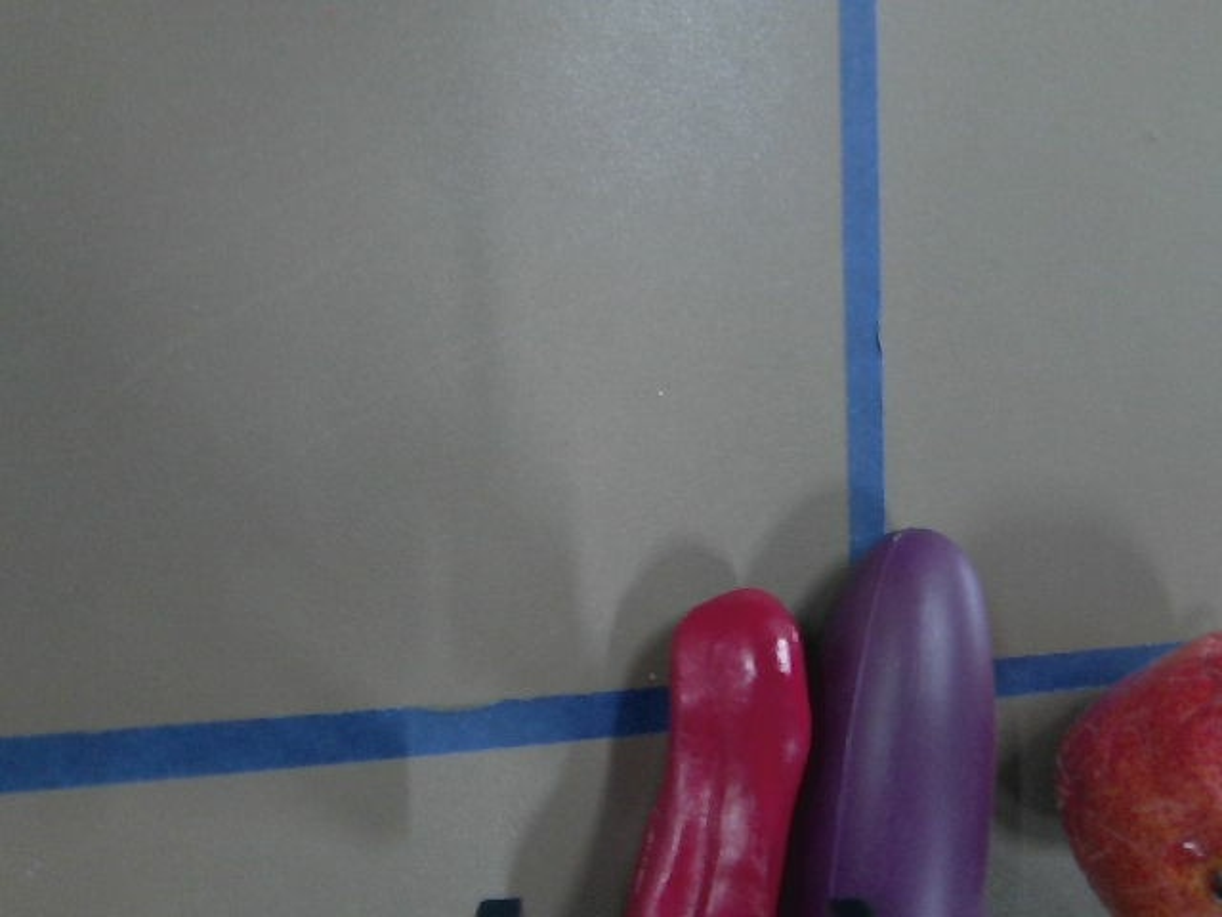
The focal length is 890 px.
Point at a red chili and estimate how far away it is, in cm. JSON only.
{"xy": [739, 705], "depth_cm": 17.4}
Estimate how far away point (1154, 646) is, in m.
0.233
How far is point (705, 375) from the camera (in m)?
0.194
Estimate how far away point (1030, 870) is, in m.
0.222
